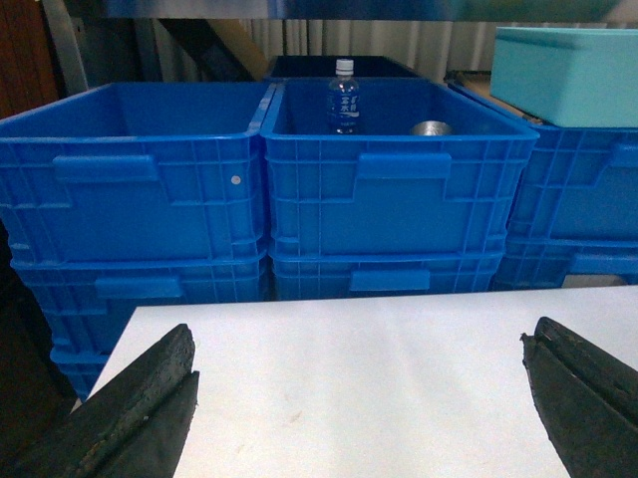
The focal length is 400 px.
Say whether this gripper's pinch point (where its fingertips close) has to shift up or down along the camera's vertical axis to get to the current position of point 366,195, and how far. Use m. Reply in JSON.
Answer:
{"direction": "up", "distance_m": 0.087}

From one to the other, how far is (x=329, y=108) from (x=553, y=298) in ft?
1.600

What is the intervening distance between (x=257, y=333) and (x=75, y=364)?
1.035ft

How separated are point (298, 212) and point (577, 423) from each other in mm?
417

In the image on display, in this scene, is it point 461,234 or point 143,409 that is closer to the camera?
point 143,409

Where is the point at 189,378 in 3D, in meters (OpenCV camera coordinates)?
(-0.035, 0.032, 0.100)

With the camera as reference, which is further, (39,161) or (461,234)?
(461,234)

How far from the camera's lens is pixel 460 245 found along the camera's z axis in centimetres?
52.4

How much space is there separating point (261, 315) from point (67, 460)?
1.436 ft

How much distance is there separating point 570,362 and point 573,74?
1.599 ft

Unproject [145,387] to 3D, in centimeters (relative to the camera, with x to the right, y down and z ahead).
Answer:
(-3.7, 2.8, 8.2)

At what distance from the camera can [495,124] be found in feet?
1.775

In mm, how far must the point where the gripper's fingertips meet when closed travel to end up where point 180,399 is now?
45

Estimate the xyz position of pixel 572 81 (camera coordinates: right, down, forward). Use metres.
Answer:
(0.277, -0.193, 0.457)

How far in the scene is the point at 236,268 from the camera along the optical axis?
512 mm

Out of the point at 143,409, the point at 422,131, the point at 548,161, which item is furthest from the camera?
the point at 422,131

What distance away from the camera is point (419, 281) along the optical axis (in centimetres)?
53.0

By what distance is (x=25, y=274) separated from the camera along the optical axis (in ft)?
1.644

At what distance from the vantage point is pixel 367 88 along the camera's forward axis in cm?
80.3

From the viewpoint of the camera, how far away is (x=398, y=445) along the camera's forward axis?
13.88 inches

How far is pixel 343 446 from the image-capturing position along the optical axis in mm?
351

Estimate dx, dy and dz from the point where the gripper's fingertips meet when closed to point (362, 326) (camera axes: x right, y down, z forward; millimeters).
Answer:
(31, 69, 385)

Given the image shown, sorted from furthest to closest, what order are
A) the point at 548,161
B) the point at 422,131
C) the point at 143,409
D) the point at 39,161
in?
the point at 422,131 > the point at 548,161 > the point at 39,161 > the point at 143,409

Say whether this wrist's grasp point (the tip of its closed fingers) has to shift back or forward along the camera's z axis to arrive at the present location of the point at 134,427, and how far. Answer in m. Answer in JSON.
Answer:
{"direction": "back", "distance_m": 0.021}

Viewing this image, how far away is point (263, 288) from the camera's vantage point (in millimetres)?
547

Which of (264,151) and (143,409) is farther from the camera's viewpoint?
(264,151)

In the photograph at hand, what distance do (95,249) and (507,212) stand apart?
512 millimetres
